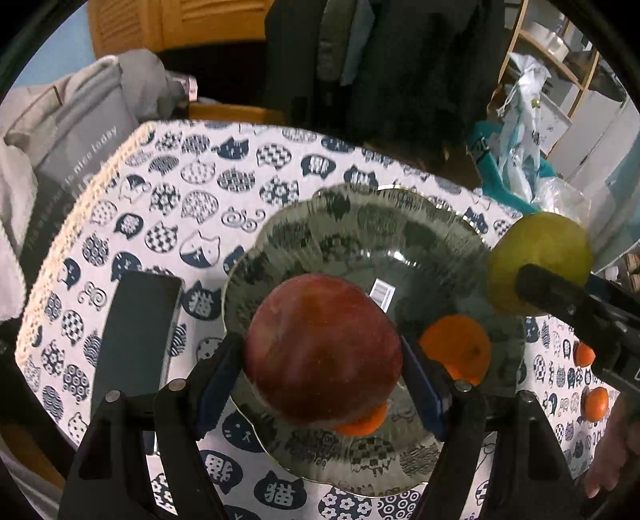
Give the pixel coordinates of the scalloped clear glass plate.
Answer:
[360, 224]

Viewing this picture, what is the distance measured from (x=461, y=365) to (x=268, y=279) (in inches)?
6.79

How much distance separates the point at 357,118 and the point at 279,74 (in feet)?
0.597

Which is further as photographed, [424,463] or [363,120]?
[363,120]

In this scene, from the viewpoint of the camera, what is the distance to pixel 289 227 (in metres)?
0.229

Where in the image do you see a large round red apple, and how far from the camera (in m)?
(322,352), 0.078 m

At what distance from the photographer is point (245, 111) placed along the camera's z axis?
552mm

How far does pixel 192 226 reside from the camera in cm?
22.3

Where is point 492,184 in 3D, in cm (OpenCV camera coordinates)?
(33.2, -16.3, 36.1)

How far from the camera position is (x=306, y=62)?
338mm

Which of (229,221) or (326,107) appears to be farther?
(326,107)

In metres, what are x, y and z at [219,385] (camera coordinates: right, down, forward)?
(-0.036, 0.043, 0.078)

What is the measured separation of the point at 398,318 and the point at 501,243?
0.388ft

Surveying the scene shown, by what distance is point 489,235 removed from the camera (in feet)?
0.823

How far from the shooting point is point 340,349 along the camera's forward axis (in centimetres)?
7.9

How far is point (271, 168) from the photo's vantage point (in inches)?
10.03

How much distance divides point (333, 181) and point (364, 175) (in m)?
0.038

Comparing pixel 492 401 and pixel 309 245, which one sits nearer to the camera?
pixel 492 401

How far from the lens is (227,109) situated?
555 mm
